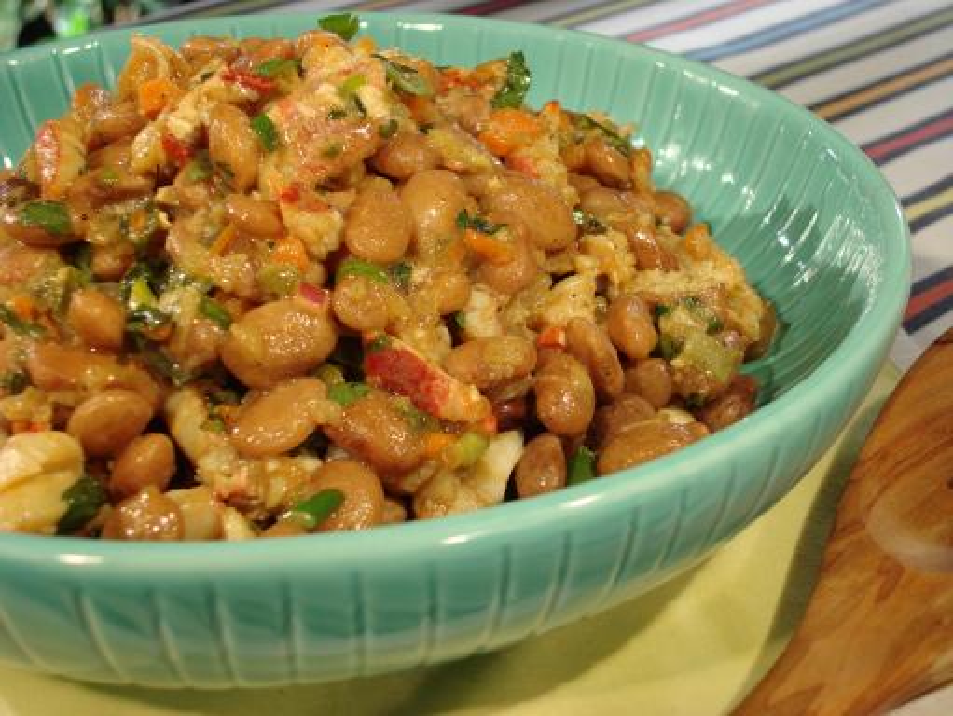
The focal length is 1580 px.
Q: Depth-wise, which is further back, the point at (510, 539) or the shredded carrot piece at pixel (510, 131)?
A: The shredded carrot piece at pixel (510, 131)
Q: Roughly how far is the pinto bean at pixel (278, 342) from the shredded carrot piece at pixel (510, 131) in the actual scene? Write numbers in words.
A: Six centimetres
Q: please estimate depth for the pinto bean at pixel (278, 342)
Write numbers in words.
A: Twenty-one centimetres
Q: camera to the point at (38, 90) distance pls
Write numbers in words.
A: Twenty-nine centimetres
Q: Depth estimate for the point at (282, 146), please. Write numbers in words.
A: Twenty-two centimetres
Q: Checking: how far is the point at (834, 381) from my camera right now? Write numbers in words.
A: Twenty centimetres
